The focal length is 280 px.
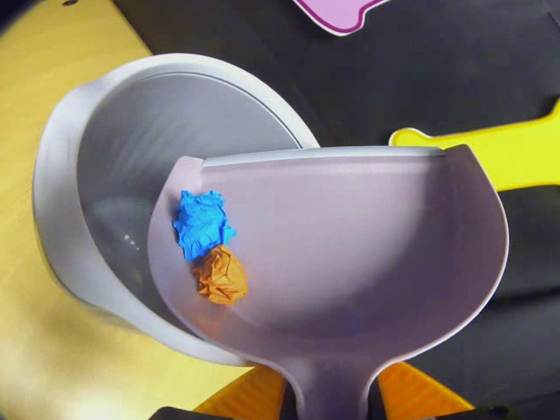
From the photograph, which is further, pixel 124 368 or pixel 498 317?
pixel 498 317

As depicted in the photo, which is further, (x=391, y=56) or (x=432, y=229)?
(x=391, y=56)

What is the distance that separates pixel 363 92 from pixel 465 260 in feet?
0.85

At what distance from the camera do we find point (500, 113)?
0.749 ft

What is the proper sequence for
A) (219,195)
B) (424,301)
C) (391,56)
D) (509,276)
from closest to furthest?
1. (424,301)
2. (219,195)
3. (391,56)
4. (509,276)

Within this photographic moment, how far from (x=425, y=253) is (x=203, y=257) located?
13.6 centimetres

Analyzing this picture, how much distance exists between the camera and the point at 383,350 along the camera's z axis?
0.11 m

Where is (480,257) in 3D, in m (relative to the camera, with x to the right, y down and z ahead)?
(0.109, 0.028, 0.121)

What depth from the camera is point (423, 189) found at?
16.2 cm

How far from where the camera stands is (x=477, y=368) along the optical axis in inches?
14.16

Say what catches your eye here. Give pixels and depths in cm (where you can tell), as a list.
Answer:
- crumpled blue scrap (203, 221): 16.7 cm
- pale dustpan (365, 259): 15.6 cm
- crumpled orange scrap (221, 275): 15.2 cm
- white garbage bin (157, 130)

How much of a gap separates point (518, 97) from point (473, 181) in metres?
0.20

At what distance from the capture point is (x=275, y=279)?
6.34 inches

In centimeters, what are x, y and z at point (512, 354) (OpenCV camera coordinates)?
(43.4, 31.5, 31.8)

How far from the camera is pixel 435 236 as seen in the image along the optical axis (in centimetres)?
15.1

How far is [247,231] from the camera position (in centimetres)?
17.5

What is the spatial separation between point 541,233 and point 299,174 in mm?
389

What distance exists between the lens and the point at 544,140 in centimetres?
21.0
